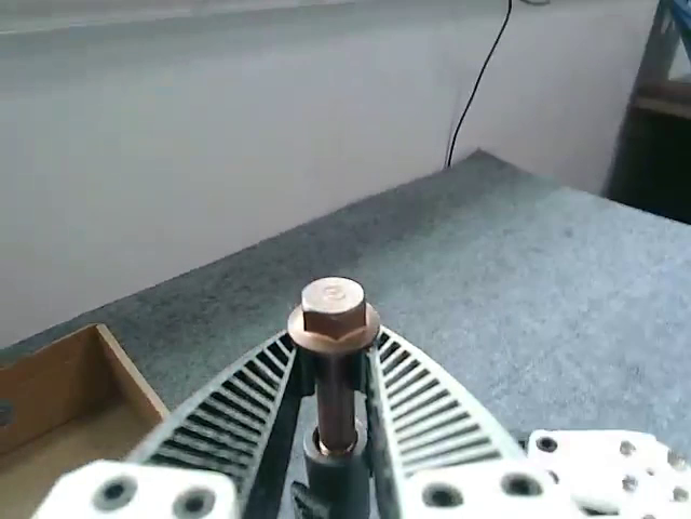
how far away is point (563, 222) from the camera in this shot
23.4 inches.
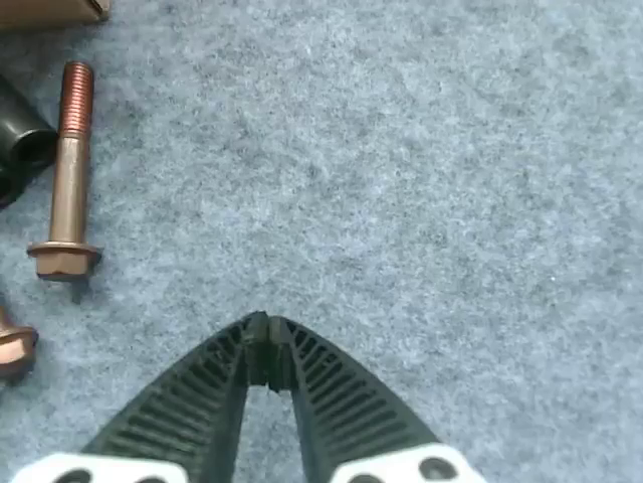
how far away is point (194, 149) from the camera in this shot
6.0 inches.
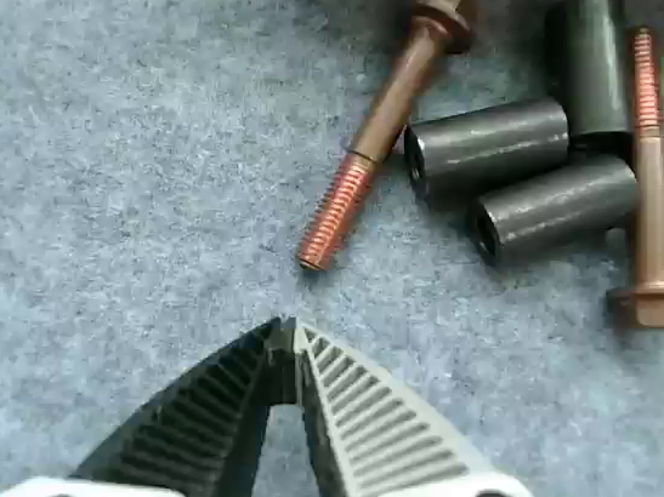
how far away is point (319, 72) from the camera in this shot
5.0 inches.
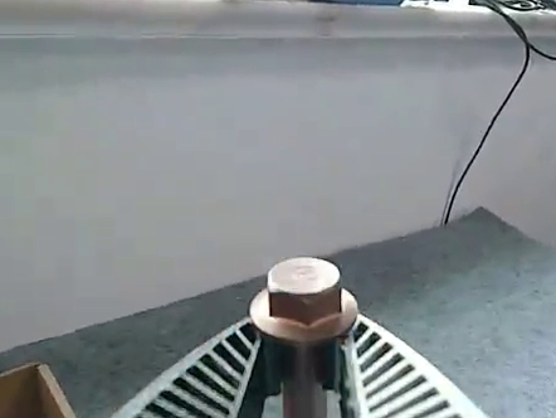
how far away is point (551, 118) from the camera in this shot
31.1 inches.
